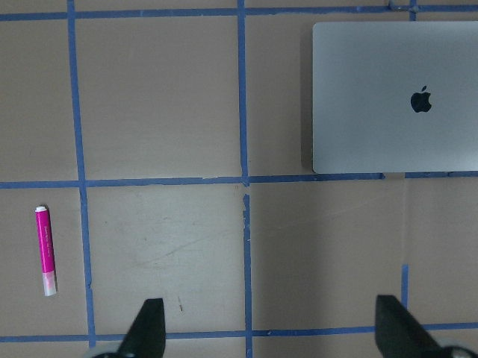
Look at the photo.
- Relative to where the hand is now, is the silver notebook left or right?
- To reach the silver notebook, the hand has to go right.
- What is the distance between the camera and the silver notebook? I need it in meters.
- Seen from the camera, the silver notebook lies at a depth of 0.493 metres.
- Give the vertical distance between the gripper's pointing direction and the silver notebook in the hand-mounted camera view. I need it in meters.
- Viewed through the wrist-mounted camera, the silver notebook is displaced vertically from the gripper's boresight by 0.140 metres up.
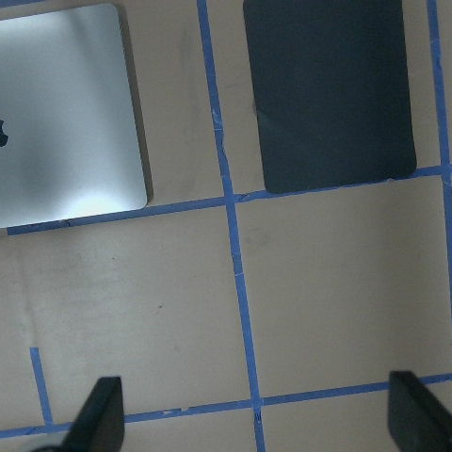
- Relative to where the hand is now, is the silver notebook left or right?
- To reach the silver notebook, the hand has to go left.
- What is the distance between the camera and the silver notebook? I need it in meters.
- Seen from the camera, the silver notebook lies at a depth of 0.463 metres.
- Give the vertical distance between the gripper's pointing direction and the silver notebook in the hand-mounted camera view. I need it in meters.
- Viewed through the wrist-mounted camera, the silver notebook is displaced vertically from the gripper's boresight by 0.139 metres up.
